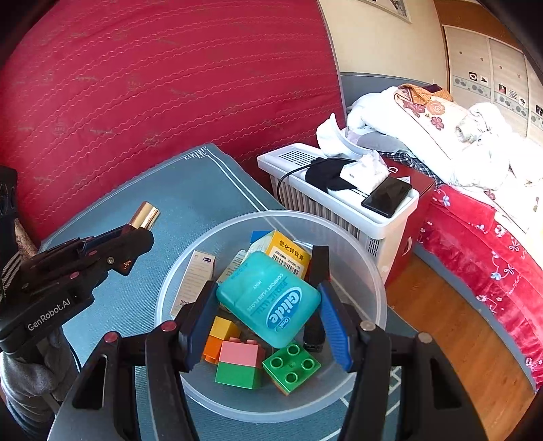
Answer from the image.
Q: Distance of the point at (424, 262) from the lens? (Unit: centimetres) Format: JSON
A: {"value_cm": 91.8}
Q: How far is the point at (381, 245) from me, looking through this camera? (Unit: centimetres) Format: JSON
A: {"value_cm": 44.5}
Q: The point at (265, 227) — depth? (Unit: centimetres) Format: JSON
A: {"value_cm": 26.2}
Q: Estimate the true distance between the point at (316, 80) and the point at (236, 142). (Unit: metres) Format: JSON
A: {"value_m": 0.512}
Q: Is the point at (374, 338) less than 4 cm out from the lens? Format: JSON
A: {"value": false}
